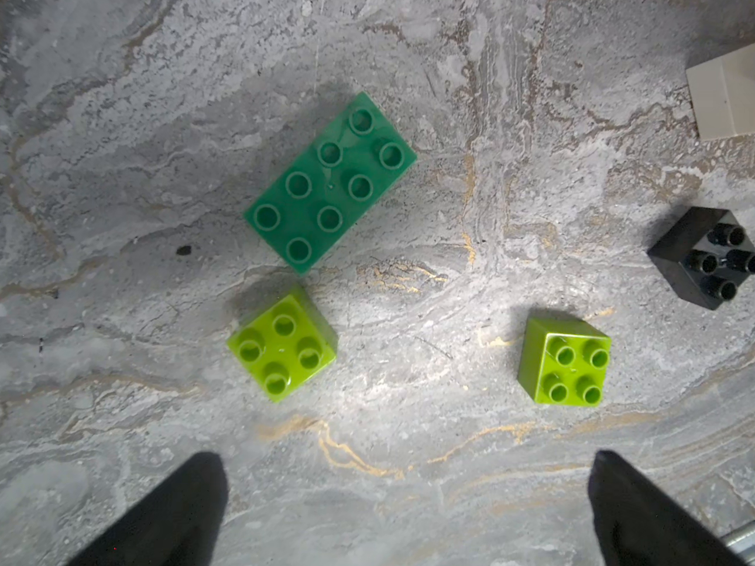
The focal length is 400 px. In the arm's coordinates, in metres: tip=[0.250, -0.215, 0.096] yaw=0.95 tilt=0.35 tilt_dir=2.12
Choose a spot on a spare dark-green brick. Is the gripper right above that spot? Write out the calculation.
Spare dark-green brick: at (330, 183)
Where the gripper would land: (382, 348)
Error right in the image ≈ -0.020 m
Error up in the image ≈ 0.068 m
Image right, in the arm's axes = (cos(yaw), sin(yaw)) = (cos(0.95), sin(0.95)) = (0.582, 0.813)
Image up, in the arm's axes = (-sin(yaw), cos(yaw)) = (-0.813, 0.582)
Move = error right × image right + error up × image up = -0.020 × (0.582, 0.813) + 0.068 × (-0.813, 0.582) = (-0.067, 0.023) m
Goal = tip + move = (0.250, -0.215) + (-0.067, 0.023) = (0.183, -0.192) m
Length of the move = √((-0.067)² + 0.023²) = 0.071 m
Lined up (within 0.02 m)? 0.071 ≥ 0.02, so no
